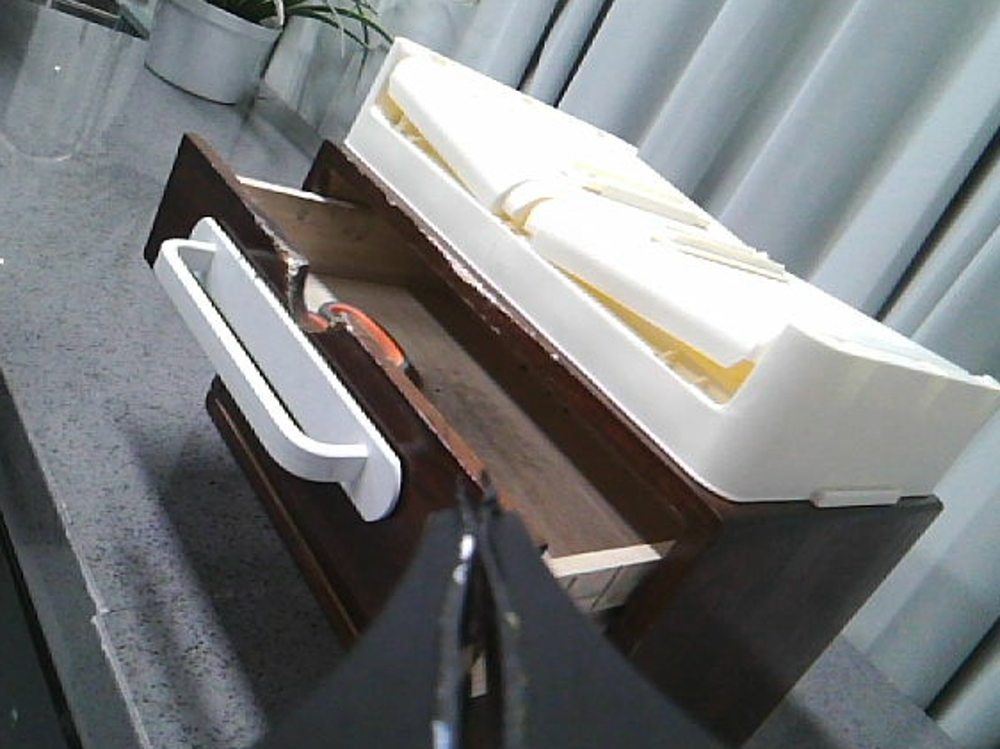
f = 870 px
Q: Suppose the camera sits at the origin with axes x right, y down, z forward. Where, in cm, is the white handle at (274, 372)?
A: (-9.3, 1.6, 38.0)
